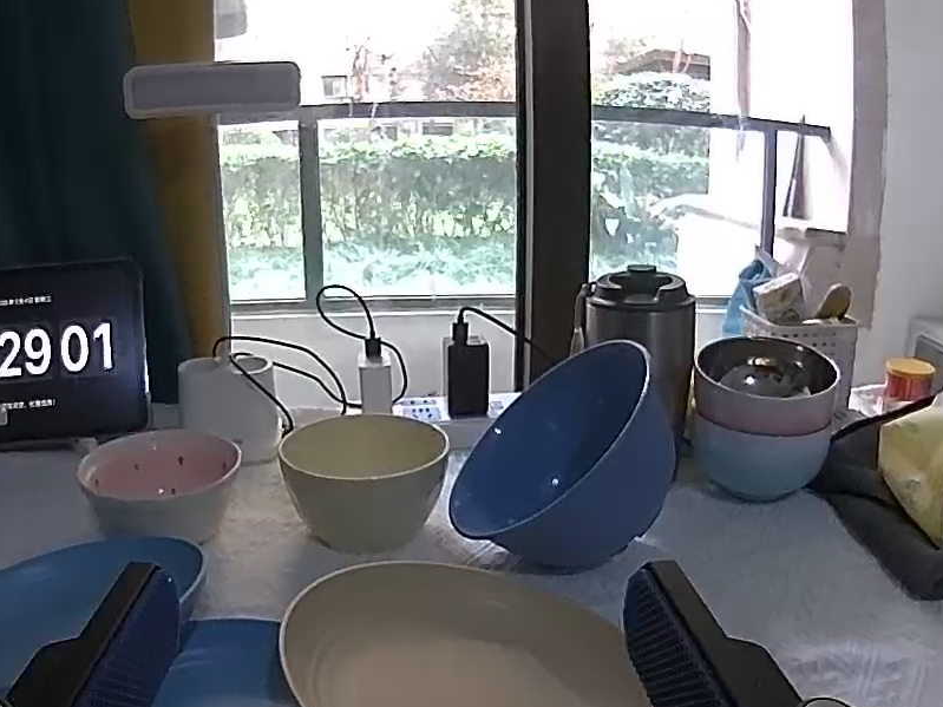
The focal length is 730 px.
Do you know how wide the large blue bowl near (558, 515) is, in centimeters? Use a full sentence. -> Edge to edge, the large blue bowl near (558, 515) spans 12.4 cm.
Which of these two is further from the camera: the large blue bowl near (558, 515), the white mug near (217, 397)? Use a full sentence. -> Of the large blue bowl near (558, 515) and the white mug near (217, 397), the more remote from the camera is the white mug.
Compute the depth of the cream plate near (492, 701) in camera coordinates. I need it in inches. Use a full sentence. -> The z-distance from the camera to the cream plate near (492, 701) is 13.3 in.
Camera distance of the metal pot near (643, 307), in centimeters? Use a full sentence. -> The depth of the metal pot near (643, 307) is 50.7 cm.
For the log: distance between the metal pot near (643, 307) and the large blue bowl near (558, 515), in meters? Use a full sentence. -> Going straight from the metal pot near (643, 307) to the large blue bowl near (558, 515) covers 0.198 m.
